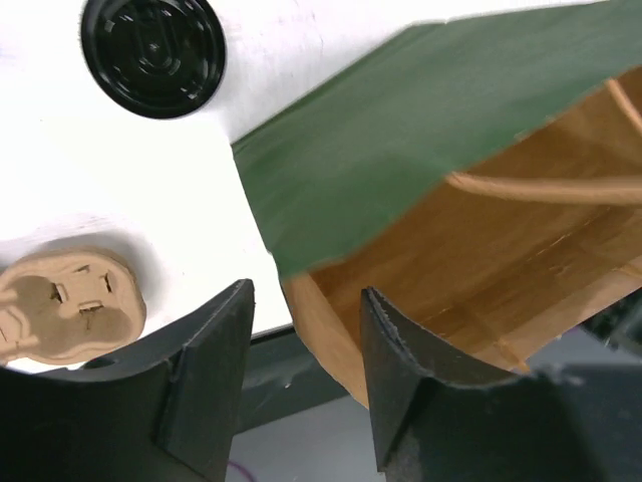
Along the viewing direction, how far away is the tan moulded carrier? About 371 millimetres
Along the viewing direction, how far away is the black lid? About 267 millimetres
Along the viewing direction, how far away is the bag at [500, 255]? About 260 millimetres
Sideways move to line up with the bag, please. 124 millimetres right
